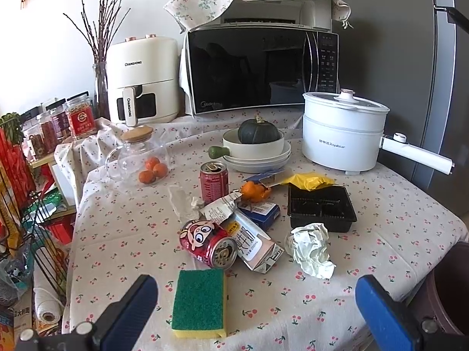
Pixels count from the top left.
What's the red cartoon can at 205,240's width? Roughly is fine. 5 centimeters.
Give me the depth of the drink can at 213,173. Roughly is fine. 40 centimeters.
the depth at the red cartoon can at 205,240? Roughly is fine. 31 centimeters.
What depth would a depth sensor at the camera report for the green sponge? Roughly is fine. 24 centimeters.
